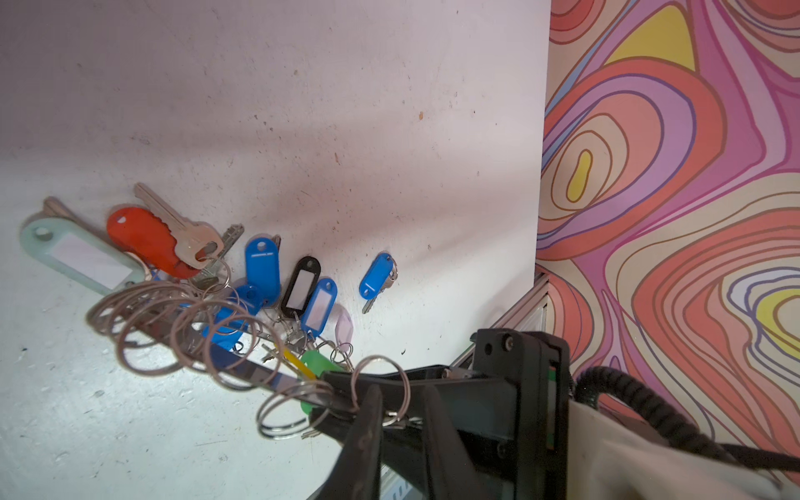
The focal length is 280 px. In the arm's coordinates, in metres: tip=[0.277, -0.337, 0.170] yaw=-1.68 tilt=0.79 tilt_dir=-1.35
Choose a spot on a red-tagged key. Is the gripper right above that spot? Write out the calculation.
Red-tagged key: pixel (140, 233)
Going straight down, the gripper lands at: (353, 368)
Offset right in the image: about -0.053 m
Offset up in the image: about 0.041 m
Image right, in the arm's axes = (cos(yaw), sin(yaw)) = (cos(-1.68), sin(-1.68)) = (-0.109, -0.994)
Image up, in the arm's axes = (-sin(yaw), cos(yaw)) = (0.994, -0.109)
Move = offset right * image right + offset up * image up = -0.053 * (-0.109, -0.994) + 0.041 * (0.994, -0.109) = (0.047, 0.048) m
Goal = tip + move = (0.277, -0.337) + (0.047, 0.048) = (0.324, -0.289) m
Length of the move = sqrt(0.047^2 + 0.048^2) = 0.067 m
Lined up (within 0.02 m)? 0.067 >= 0.02, so no
